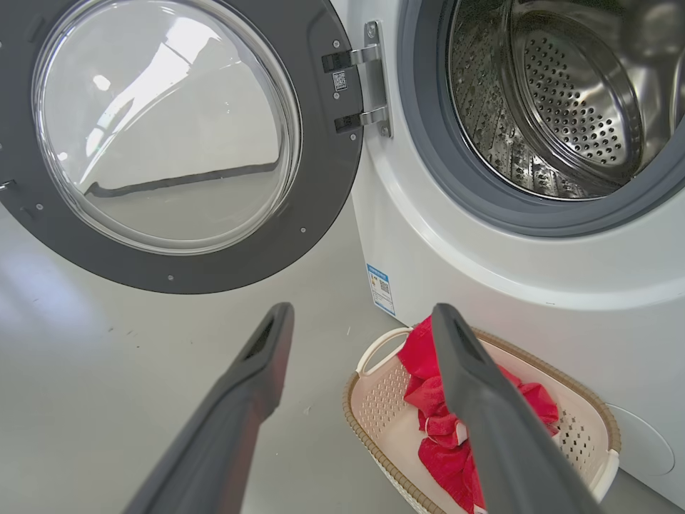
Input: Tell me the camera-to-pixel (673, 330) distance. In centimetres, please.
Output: Approximately 30.4 centimetres.
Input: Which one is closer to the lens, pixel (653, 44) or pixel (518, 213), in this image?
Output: Pixel (518, 213).
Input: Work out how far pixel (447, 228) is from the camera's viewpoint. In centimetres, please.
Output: Approximately 52.0 centimetres.
